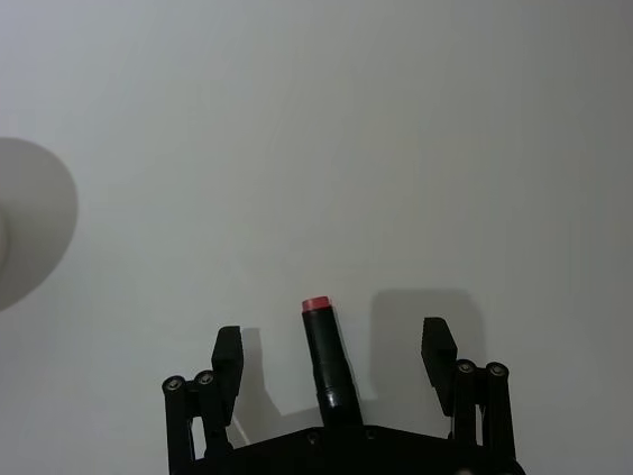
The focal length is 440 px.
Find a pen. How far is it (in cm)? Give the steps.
Location: (327, 357)
Edges: (312, 366), (346, 359)
Apparent size = sqrt((346 - 312)^2 + (366 - 359)^2) = 35 px
Real size: about 1.5 cm
Distance from the camera = focal length * real size / apparent size = 440 * 1.5 / 35 = 18.9 cm
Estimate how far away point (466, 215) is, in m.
0.241
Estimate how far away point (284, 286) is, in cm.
21.4
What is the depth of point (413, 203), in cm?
24.0
